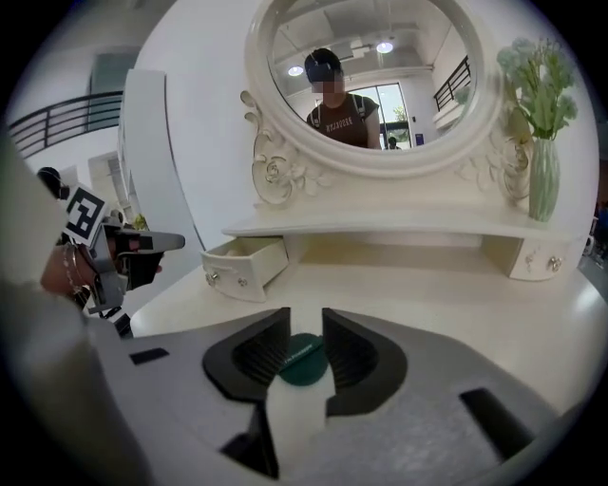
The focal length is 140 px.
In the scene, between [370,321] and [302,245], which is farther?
[302,245]

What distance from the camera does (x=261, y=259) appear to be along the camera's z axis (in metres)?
0.21

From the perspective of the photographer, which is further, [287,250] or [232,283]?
[287,250]

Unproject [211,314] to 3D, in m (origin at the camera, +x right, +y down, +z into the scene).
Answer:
(-0.150, 0.121, 0.187)

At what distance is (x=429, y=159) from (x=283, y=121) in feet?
0.92

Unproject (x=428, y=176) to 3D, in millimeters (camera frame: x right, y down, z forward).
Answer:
(213, -109, 190)

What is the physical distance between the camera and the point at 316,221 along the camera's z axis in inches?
8.66

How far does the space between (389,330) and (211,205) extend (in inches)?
28.54

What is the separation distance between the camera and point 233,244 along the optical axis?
0.31 metres

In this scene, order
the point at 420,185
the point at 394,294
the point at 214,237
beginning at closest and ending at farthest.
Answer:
the point at 394,294, the point at 420,185, the point at 214,237

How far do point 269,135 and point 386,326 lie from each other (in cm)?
36.9

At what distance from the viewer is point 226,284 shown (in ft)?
0.69

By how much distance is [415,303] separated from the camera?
0.466 feet

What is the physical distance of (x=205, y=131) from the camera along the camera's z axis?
1.322 feet

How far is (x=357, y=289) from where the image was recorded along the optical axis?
0.619ft

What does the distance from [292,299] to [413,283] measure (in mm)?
178

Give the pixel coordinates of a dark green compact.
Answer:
(304,359)

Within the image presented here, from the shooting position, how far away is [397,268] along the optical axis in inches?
8.23
